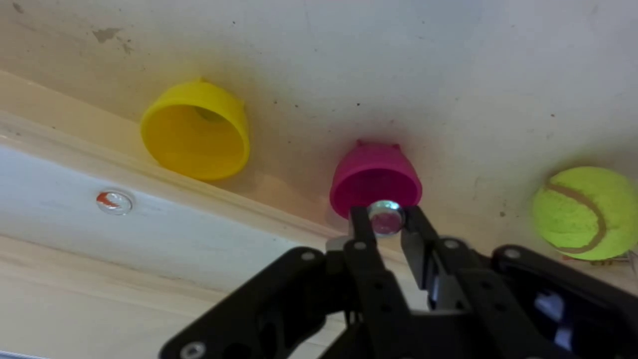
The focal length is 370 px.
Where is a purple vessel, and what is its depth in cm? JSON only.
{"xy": [376, 157], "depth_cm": 21.9}
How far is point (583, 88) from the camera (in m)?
0.215
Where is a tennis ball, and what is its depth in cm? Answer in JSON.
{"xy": [585, 213], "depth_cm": 22.5}
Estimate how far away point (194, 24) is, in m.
0.190
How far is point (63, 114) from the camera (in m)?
0.216
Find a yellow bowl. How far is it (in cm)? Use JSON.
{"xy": [197, 132], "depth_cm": 22.5}
